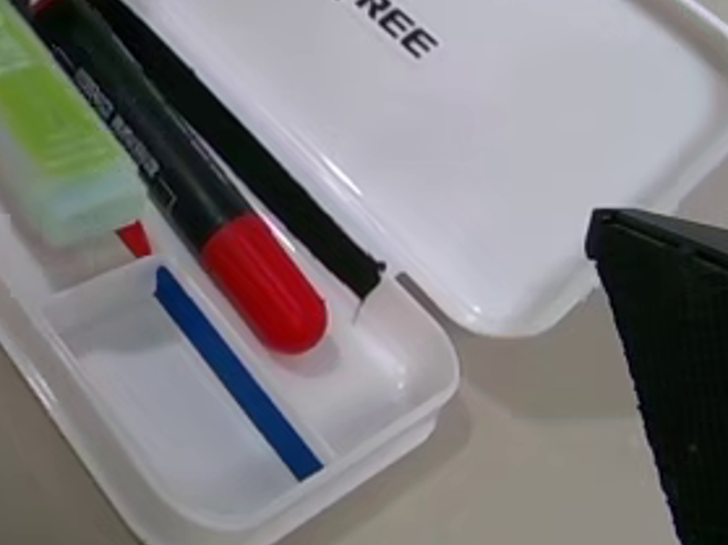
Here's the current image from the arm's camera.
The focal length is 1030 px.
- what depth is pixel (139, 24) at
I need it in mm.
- 304 millimeters
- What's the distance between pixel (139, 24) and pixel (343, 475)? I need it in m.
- 0.151 meters
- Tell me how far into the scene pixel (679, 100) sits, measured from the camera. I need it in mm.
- 263 millimeters
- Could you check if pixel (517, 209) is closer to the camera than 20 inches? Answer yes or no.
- Yes
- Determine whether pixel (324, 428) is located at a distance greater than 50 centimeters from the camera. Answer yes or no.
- No
